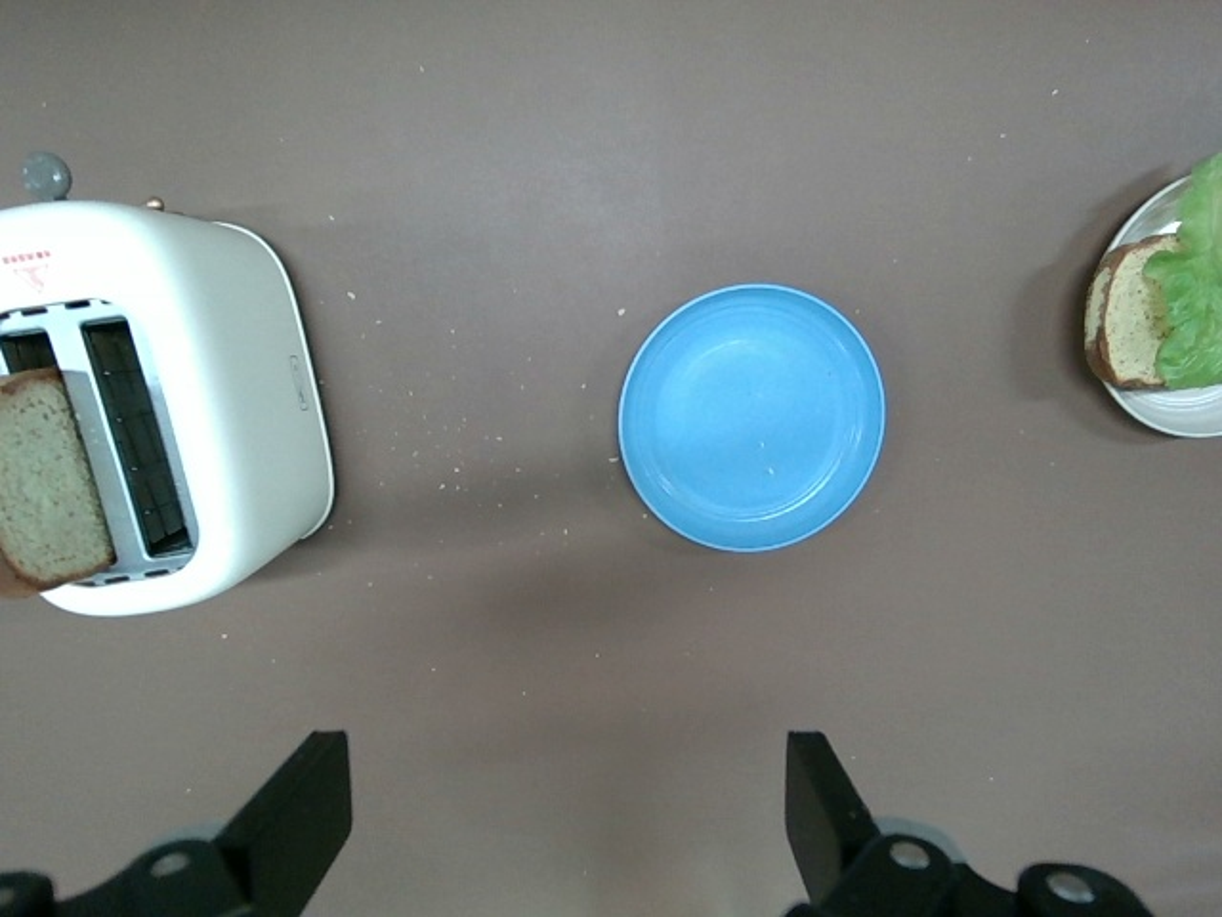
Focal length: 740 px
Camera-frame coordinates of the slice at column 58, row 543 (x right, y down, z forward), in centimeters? (-27.9, 3.9, 36.6)
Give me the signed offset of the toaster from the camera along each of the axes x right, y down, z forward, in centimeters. (-23.4, -7.8, 37.8)
